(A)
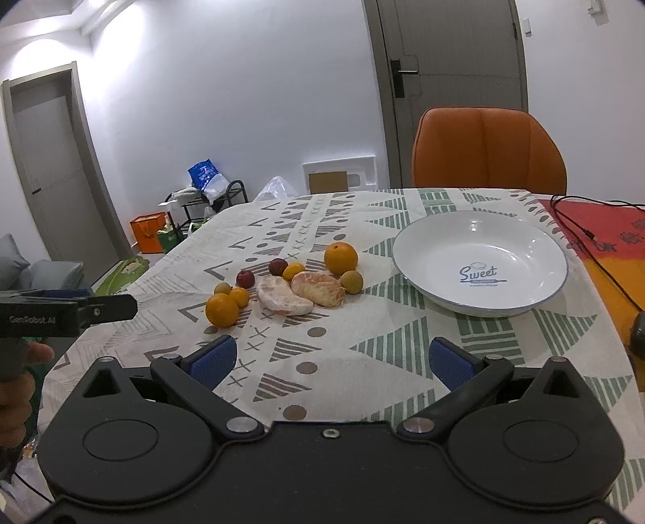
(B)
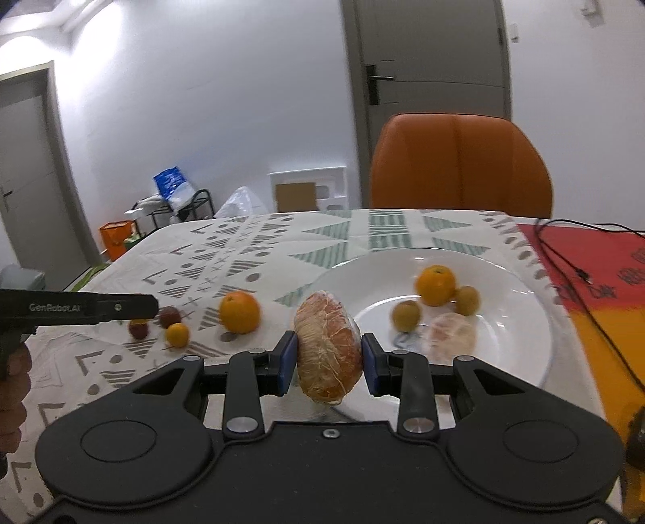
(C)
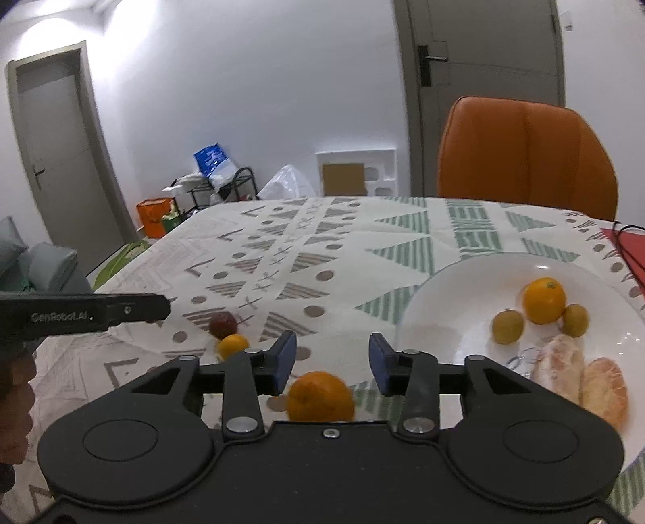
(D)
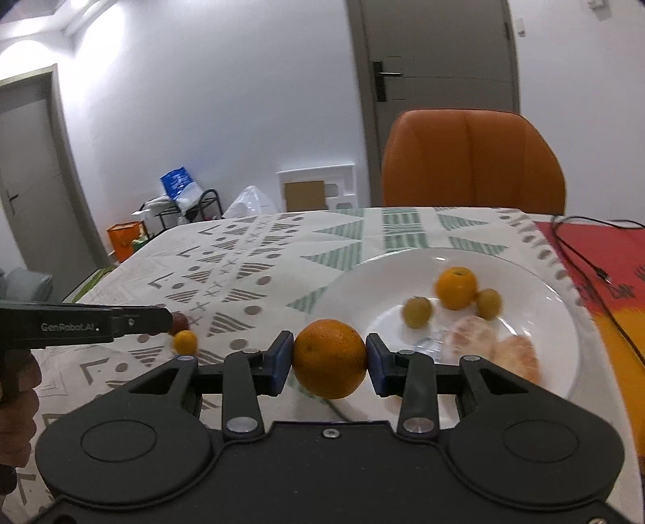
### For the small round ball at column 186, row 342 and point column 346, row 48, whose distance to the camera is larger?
point column 346, row 48

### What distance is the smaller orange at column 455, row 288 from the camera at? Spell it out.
nine inches

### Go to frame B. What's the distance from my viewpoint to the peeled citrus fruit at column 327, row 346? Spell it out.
five inches

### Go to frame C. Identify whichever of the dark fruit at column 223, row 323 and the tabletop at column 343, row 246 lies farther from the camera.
the tabletop

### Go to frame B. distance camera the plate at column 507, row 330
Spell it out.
eight inches

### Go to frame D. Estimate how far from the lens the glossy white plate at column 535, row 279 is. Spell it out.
nine inches

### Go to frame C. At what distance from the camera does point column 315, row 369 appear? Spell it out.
eight inches

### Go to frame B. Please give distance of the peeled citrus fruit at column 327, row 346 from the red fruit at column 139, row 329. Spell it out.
ten inches

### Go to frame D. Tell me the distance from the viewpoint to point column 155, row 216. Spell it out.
seventy-six inches

